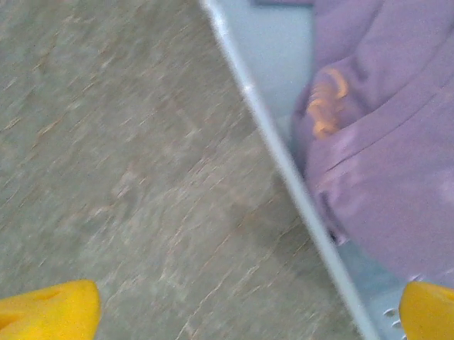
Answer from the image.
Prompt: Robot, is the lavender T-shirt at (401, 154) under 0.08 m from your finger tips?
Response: no

